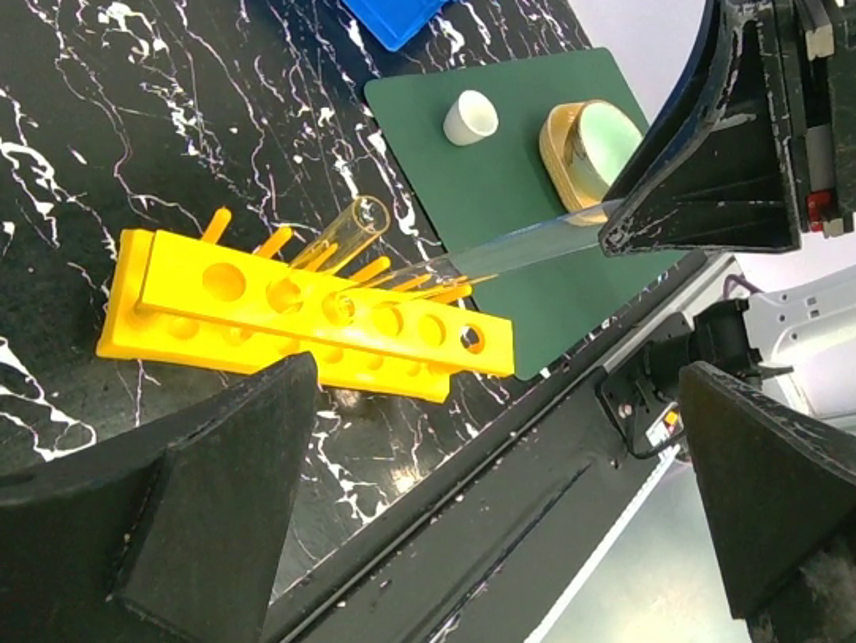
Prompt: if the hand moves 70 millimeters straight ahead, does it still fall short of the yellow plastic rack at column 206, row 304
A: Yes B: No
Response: A

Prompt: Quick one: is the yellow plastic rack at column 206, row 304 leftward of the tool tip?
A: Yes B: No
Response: A

